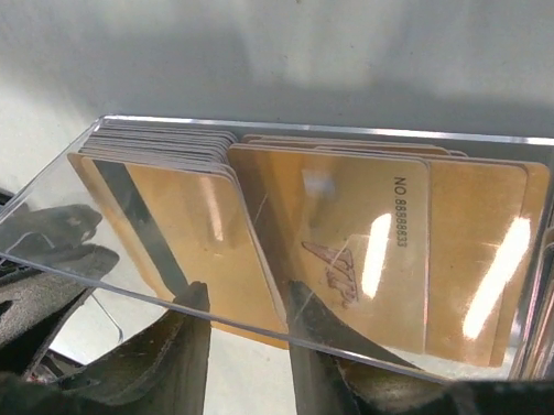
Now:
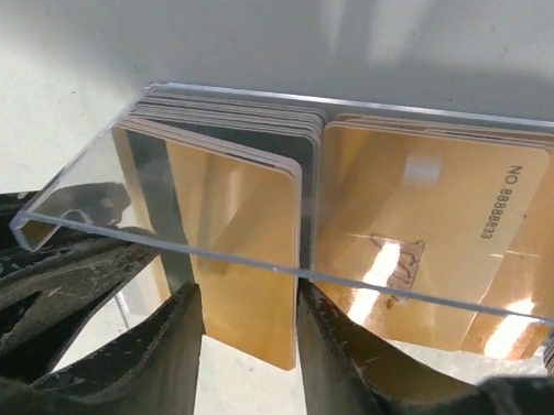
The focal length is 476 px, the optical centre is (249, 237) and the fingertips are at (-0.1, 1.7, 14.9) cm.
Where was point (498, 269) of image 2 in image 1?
[427, 275]
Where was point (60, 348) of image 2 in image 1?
[42, 343]
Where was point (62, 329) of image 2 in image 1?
[42, 328]
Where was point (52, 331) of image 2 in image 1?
[32, 330]
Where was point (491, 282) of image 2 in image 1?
[427, 288]
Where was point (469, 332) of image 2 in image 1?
[429, 336]
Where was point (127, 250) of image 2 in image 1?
[81, 262]
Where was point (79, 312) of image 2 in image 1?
[55, 314]
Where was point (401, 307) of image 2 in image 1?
[356, 308]
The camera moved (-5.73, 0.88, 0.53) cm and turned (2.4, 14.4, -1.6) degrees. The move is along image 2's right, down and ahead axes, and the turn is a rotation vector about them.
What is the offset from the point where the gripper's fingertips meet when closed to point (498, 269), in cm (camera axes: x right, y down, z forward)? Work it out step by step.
In image 1: (427, 275)
Lens distortion: small
Without the rotation = (427, 275) rotated by (-2.4, -14.4, 1.6) degrees = (299, 296)
Shift in x = 299 − 498 = -199 px
Pixels from centre = 299 − 249 = 50 px
Depth = (focal length × move right − pixels from centre × move ahead) / shift = (476 × (-5.73) − 50 × 0.53) / (-199) = (-2727.48 − 26.5) / (-199) = -2753.98 / (-199) = 13.8 cm
Right of the camera = (x − centre x) × depth / focal length = (498 − 249) × 13.8 / 476 = 7.2 cm
Down from the camera = (y − centre y) × depth / focal length = (269 − 237) × 13.8 / 476 = 0.9 cm
Offset = (right, down, depth) − fingertips = (7.2, 0.9, 13.8) − (-0.1, 1.7, 14.9) = (7.3, -0.8, -1.1) cm
If I closed now, would that point be between the fingertips? no
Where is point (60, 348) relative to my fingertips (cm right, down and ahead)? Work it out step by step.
In image 1: (42, 343)
Lens distortion: small
Without the rotation = (42, 343) rotated by (-2.4, -14.4, 1.6) degrees = (-129, 375)
Shift in x = -129 − 60 = -189 px
Pixels from centre = -129 − 249 = -378 px
Depth = (focal length × move right − pixels from centre × move ahead) / shift = (476 × (-5.73) − (-378) × 0.53) / (-189) = (-2727.48 − (-200.34)) / (-189) = -2527.14 / (-189) = 13.4 cm
Right of the camera = (x − centre x) × depth / focal length = (60 − 249) × 13.4 / 476 = -5.3 cm
Down from the camera = (y − centre y) × depth / focal length = (348 − 237) × 13.4 / 476 = 3.1 cm
Offset = (right, down, depth) − fingertips = (-5.3, 3.1, 13.4) − (-0.1, 1.7, 14.9) = (-5.2, 1.4, -1.5) cm
If I closed now, would that point be between the fingertips? no
